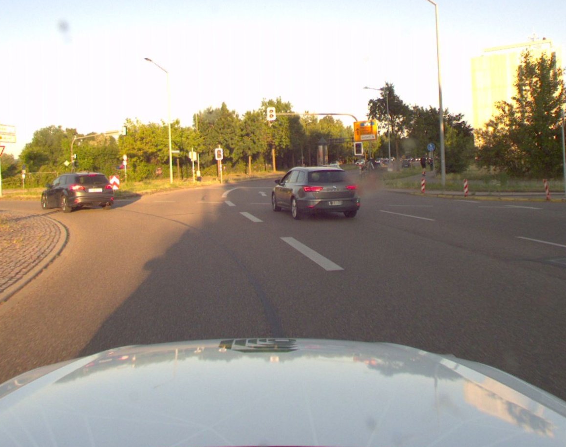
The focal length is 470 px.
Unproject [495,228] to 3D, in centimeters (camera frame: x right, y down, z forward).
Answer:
(438, 6, 1030)

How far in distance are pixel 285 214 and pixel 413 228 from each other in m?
4.53

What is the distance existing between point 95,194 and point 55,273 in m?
10.7

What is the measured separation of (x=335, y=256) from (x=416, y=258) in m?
1.20

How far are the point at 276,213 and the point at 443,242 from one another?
6566 millimetres

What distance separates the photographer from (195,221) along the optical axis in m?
12.7

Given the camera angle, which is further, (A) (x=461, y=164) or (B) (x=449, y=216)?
(A) (x=461, y=164)

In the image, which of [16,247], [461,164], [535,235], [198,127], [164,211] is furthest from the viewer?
[198,127]

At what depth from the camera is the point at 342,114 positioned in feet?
117

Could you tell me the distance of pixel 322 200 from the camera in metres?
11.8

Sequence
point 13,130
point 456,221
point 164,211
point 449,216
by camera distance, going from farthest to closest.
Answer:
point 13,130
point 164,211
point 449,216
point 456,221

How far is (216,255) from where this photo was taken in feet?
25.8

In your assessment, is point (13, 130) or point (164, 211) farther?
point (13, 130)

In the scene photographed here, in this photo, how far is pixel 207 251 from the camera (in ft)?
27.1

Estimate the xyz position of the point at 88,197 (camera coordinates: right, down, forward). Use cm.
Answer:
(-700, -90, 1651)

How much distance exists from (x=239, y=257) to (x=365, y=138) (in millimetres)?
29101

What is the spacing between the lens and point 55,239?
9724 mm

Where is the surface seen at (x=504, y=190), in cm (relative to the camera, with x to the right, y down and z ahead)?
(962, -153, 2145)

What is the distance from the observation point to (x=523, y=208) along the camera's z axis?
1459 centimetres

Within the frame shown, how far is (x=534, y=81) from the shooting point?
28151mm

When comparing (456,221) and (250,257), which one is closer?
(250,257)

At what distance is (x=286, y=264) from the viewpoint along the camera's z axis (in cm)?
719

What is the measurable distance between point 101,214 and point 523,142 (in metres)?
25.3
